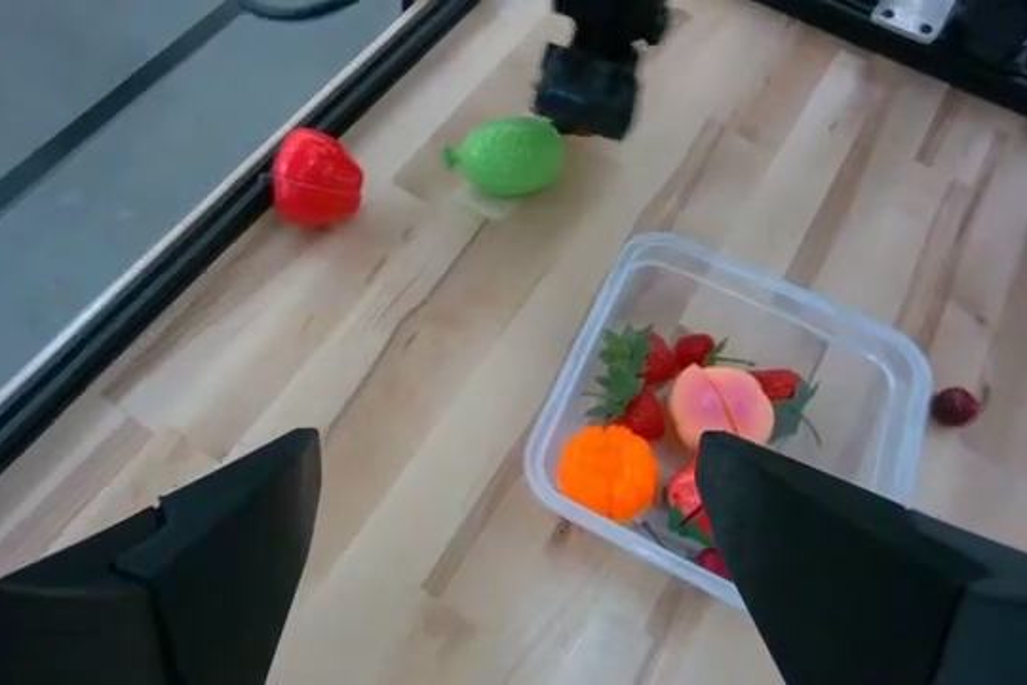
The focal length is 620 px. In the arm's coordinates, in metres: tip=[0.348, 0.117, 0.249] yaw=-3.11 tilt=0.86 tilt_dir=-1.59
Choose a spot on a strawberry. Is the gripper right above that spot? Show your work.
Strawberry: pixel (778, 379)
Spot straight below the gripper: (455, 614)
Offset right in the image ≈ 0.184 m
Offset up in the image ≈ 0.119 m
Image right, in the arm's axes = (cos(yaw), sin(yaw)) = (cos(-3.11), sin(-3.11)) = (-1.000, -0.032)
Image up, in the arm's axes = (-sin(yaw), cos(yaw)) = (0.032, -1.000)
Move = offset right × image right + offset up × image up = 0.184 × (-1.000, -0.032) + 0.119 × (0.032, -1.000) = (-0.180, -0.125) m
New position = tip + move = (0.348, 0.117) + (-0.180, -0.125) = (0.168, -0.008) m
Distance to move = √((-0.180)² + (-0.125)²) = 0.219 m
Lined up (within 0.02 m)? 0.219 ≥ 0.02, so no
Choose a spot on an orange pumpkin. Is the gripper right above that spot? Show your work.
Orange pumpkin: pixel (609, 465)
Spot straight below the gripper: (455, 614)
Offset right in the image ≈ 0.078 m
Offset up in the image ≈ 0.067 m
Image right, in the arm's axes = (cos(yaw), sin(yaw)) = (cos(-3.11), sin(-3.11)) = (-1.000, -0.032)
Image up, in the arm's axes = (-sin(yaw), cos(yaw)) = (0.032, -1.000)
Move = offset right × image right + offset up × image up = 0.078 × (-1.000, -0.032) + 0.067 × (0.032, -1.000) = (-0.076, -0.069) m
New position = tip + move = (0.348, 0.117) + (-0.076, -0.069) = (0.272, 0.048) m
Distance to move = √((-0.076)² + (-0.069)²) = 0.103 m
Lined up (within 0.02 m)? 0.103 ≥ 0.02, so no
